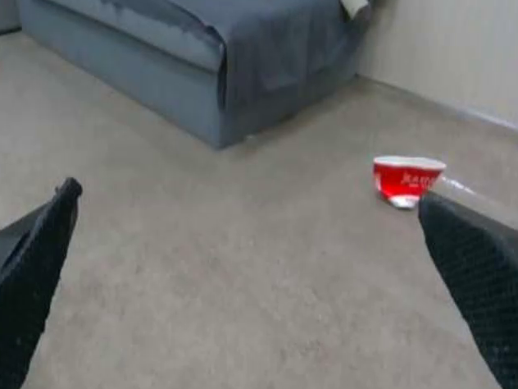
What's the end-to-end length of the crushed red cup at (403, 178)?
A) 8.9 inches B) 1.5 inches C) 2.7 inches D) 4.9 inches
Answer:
D)
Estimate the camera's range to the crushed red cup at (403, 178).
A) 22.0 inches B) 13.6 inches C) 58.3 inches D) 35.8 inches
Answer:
D)
